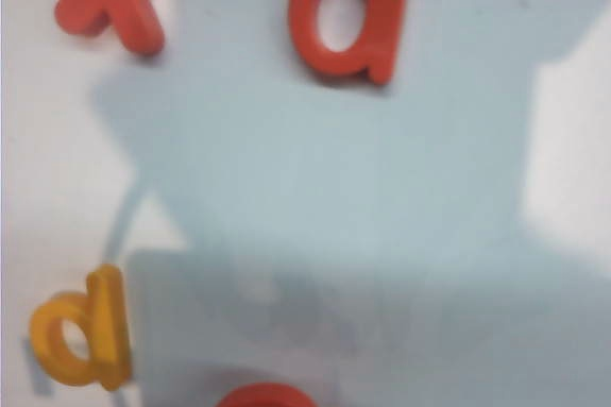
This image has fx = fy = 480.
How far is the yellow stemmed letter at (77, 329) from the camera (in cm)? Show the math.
True span ≈ 2.5 cm
Edge pixels: (28, 335), (127, 325)
Span in pixels = √((127 - 28)² + (335 - 325)²) = 100 px
Depth = focal length × true span / span in pixels = 480 × 2.5 / 100 = 12.0 cm
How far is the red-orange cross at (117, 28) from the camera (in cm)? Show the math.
True span ≈ 2.0 cm
Edge pixels: (61, 28), (162, 28)
Span in pixels = 162 - 61 = 101 px
Depth = focal length × true span / span in pixels = 480 × 2.0 / 101 = 9.5 cm
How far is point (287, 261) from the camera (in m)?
0.109
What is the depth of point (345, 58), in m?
0.090
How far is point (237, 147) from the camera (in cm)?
10.3
